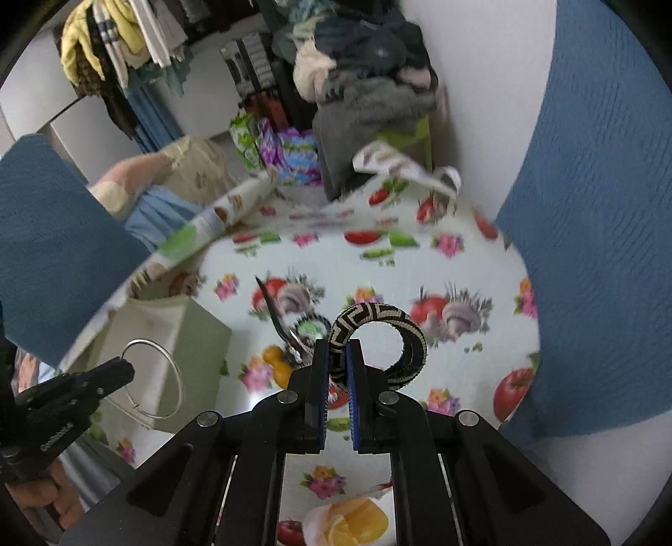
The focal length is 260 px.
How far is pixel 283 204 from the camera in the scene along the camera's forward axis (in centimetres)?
78.1

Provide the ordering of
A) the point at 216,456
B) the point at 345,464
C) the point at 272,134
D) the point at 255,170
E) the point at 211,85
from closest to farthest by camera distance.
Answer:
the point at 216,456
the point at 345,464
the point at 272,134
the point at 255,170
the point at 211,85

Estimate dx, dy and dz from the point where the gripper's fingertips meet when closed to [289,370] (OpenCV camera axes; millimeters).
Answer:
(-56, 76, 180)

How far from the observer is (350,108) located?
563 mm

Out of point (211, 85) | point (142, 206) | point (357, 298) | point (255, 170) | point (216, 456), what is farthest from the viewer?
point (211, 85)

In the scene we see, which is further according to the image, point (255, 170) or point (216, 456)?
point (255, 170)

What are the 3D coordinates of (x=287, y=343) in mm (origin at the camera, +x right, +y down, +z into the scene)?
(-61, 84, 336)

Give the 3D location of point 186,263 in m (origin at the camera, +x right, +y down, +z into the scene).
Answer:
(-0.324, -0.040, 0.506)

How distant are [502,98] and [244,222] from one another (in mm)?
704

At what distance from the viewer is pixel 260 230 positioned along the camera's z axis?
60.5 cm

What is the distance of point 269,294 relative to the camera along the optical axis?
0.40 meters

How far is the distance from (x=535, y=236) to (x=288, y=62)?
56.80 inches

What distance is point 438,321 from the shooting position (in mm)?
324

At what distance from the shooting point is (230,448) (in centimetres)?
6.0

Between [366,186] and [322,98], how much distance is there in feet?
1.00

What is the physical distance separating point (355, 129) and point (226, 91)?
1880mm

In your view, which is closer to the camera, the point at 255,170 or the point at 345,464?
the point at 345,464

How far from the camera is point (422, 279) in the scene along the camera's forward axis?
36.1cm

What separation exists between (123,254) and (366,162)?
569 millimetres

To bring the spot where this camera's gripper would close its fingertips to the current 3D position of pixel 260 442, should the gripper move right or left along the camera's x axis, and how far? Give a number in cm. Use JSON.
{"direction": "left", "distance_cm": 2.1}

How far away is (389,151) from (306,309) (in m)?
0.36

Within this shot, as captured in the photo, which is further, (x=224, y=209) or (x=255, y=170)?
(x=255, y=170)

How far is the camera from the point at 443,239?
384 millimetres

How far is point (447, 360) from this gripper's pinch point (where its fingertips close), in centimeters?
22.7

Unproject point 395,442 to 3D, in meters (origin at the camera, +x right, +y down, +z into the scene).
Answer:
(0.019, 0.048, 0.064)

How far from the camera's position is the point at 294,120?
4.353 ft

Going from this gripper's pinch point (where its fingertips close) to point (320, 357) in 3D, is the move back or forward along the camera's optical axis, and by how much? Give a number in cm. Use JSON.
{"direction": "back", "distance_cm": 2.5}
